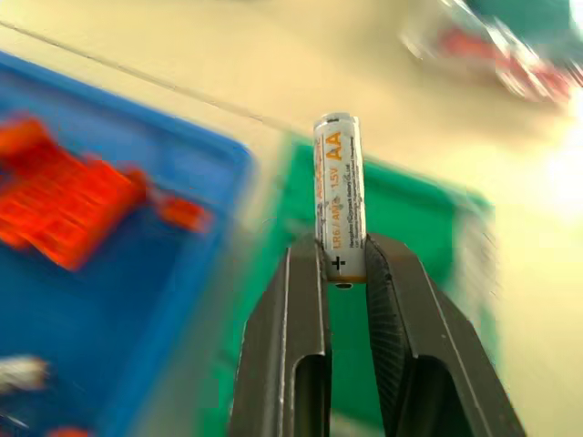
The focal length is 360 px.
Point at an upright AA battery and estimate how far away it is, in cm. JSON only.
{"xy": [337, 195], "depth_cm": 9.8}
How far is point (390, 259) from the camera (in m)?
0.075
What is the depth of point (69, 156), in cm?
21.5
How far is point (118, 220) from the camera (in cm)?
21.1
